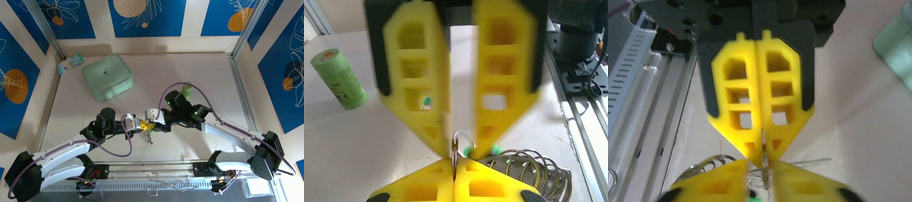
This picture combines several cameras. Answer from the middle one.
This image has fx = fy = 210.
My fingers vs the matte green cylinder at pixel (338,78): how far apart, left to right? [mm] Count right as positive.
Answer: -197
how far do the fingers have to go forward to get to the matte green cylinder at pixel (338,78)
[mm]
Answer: 260
